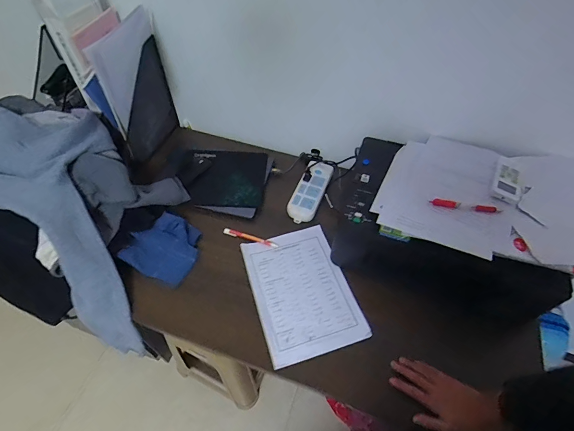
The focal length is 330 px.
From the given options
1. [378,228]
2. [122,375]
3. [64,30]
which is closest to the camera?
[378,228]

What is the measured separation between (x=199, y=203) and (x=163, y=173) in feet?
0.470

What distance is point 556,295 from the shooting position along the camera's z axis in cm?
57.7

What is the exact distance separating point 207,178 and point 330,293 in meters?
0.437

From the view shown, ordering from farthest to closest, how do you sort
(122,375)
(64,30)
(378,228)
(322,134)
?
(122,375) > (322,134) > (64,30) > (378,228)

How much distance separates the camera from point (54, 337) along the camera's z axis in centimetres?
133.1

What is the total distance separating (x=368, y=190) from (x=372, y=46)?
27.8 centimetres

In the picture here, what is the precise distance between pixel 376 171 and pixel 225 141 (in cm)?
48.9

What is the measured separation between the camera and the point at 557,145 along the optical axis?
709mm

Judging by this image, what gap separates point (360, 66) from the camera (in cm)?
68.9

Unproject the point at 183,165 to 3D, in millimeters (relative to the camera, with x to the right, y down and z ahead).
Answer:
(-287, -139, 924)

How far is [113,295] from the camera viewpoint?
27.28 inches

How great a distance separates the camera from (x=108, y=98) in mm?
796

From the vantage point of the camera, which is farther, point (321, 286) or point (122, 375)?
point (122, 375)

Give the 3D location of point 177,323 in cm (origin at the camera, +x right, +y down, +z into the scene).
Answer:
(-22.9, 22.6, 69.5)

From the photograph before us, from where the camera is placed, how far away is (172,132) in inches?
41.92

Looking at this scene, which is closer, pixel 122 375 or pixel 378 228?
pixel 378 228

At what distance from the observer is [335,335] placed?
68.4cm

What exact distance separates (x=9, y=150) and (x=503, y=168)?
105.4 cm

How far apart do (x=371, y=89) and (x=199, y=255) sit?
53.6 cm

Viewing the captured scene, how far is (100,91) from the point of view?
2.615 ft

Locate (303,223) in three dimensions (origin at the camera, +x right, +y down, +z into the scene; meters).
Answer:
(0.041, 0.021, 0.839)
